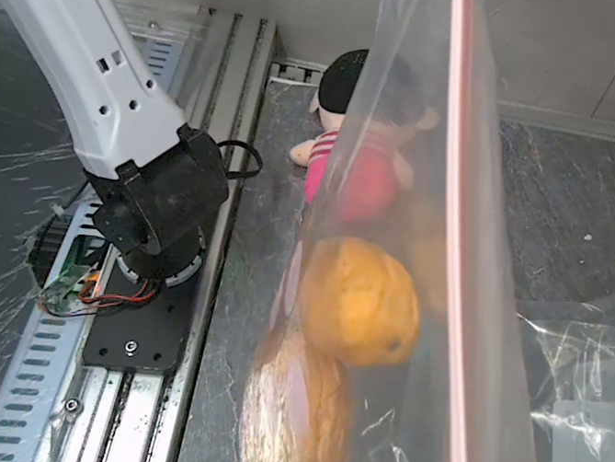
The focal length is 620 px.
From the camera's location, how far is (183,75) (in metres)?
0.72

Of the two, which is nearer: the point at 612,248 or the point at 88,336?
the point at 88,336

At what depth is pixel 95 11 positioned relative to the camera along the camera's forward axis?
0.43m

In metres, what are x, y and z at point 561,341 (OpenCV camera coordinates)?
(0.229, 0.095, 0.528)

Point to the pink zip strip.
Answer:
(460,160)

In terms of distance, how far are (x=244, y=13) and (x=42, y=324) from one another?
0.39 m

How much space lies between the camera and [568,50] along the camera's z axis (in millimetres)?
718

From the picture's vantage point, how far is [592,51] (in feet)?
2.33

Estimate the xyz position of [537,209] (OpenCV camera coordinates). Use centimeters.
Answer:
(25.6, -2.2, 65.3)

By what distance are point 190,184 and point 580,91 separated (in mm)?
540

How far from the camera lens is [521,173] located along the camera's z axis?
2.219ft

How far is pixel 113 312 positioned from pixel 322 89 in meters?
0.27

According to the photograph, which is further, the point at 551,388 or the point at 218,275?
the point at 218,275

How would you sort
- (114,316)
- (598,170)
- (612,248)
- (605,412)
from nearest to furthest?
(605,412), (114,316), (612,248), (598,170)

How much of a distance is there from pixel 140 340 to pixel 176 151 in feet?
0.51

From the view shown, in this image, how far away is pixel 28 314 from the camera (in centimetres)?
57.0

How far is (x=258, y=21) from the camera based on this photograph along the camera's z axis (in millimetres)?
768

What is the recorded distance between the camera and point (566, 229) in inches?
25.17
